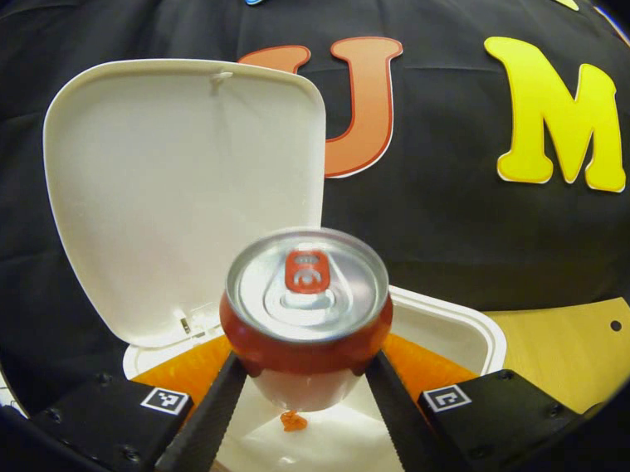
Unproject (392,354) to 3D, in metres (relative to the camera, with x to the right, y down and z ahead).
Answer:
(0.036, 0.064, 0.110)

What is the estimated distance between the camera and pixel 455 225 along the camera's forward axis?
0.412 metres

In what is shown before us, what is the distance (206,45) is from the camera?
1.264ft

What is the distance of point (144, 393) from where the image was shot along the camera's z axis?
63 millimetres

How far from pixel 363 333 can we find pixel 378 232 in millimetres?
390

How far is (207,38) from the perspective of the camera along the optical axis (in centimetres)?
37.9

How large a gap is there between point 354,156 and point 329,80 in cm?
16.1

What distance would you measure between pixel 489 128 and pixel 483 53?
16.0cm

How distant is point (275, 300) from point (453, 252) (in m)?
0.435

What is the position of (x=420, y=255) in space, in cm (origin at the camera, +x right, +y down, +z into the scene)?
(19.1, 4.3, 45.4)

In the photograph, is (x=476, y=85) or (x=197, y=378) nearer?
(x=197, y=378)

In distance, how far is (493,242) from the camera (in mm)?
399

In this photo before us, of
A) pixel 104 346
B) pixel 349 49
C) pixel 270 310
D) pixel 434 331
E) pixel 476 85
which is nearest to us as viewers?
pixel 270 310

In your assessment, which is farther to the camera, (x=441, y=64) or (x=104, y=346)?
(x=104, y=346)

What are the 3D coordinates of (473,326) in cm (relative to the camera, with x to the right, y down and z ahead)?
(11.7, 7.7, 16.1)

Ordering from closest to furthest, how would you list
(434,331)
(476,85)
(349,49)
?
(434,331)
(476,85)
(349,49)

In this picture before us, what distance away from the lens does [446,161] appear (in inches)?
14.88

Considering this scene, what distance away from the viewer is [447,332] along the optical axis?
0.593 ft

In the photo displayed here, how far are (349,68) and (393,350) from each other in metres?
0.463

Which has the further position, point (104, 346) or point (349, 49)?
point (104, 346)

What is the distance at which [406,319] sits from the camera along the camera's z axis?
0.206 metres

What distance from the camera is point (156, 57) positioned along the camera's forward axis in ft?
1.263

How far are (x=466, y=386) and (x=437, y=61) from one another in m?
0.484
